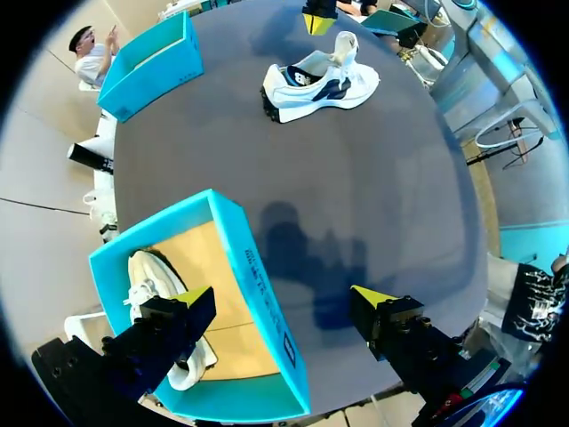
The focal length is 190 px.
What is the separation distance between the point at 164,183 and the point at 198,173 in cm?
9.1

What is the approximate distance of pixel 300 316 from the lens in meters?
0.324

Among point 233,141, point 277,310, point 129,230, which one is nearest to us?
point 129,230

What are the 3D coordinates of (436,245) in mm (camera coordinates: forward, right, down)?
(329, 358, 66)

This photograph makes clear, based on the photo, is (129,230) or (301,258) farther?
(301,258)

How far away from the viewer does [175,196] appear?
34.6 cm

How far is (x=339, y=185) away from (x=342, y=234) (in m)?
0.092

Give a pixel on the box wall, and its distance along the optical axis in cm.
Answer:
(261, 303), 22.3 cm

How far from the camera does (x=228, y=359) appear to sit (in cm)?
31.2

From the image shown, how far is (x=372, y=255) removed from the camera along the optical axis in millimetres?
331

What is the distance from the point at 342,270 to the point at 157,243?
37.8 cm

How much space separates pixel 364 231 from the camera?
13.18 inches

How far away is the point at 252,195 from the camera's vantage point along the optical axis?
0.344 metres

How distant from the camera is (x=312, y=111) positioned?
1.148ft

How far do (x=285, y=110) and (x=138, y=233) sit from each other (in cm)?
33.9

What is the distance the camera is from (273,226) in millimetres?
338

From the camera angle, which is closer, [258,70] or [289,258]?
[289,258]

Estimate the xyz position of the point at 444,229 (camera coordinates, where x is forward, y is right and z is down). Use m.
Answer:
(0.331, 0.395, 0.028)
